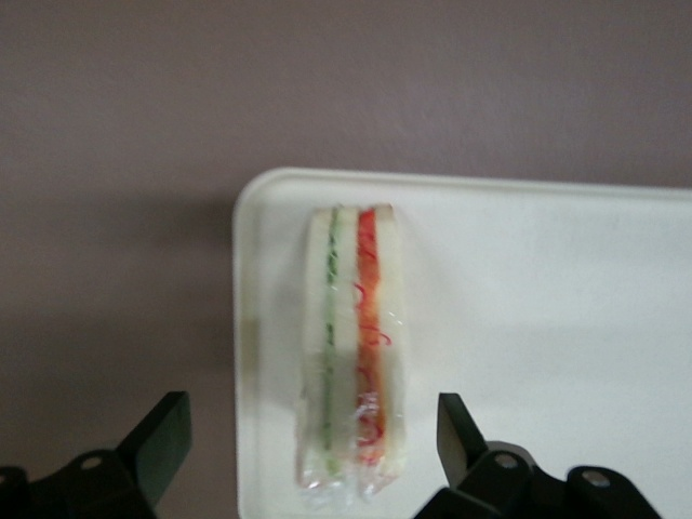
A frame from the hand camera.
To face the sandwich head-on, the hand should translate 1.5 cm right and 0.3 cm up.
The camera's distance to the sandwich comes out to 19.9 cm.
